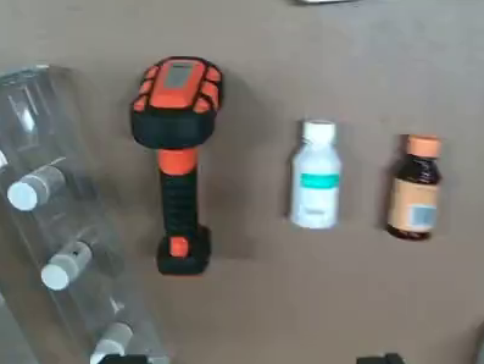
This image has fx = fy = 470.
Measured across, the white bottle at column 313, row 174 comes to 1.9 inches.
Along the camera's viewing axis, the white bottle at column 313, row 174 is 17.4 inches out.
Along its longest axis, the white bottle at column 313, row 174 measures 4.0 inches.
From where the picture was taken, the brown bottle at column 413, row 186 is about 17.7 inches away.
